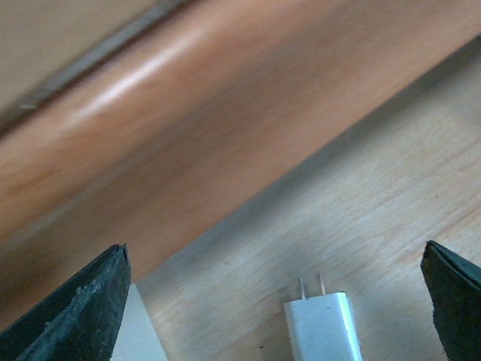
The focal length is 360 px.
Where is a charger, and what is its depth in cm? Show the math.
Pixel: (324, 340)
Edge pixels: (291, 344), (355, 332)
Size in the image = √((355 - 291)² + (344 - 332)²) = 65 px
True size ≈ 3.8 cm
Depth = focal length × true size / size in the image = 360 × 3.8 / 65 = 21.0 cm
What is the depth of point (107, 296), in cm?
8.9
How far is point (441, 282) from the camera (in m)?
0.09
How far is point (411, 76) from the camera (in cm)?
14.9
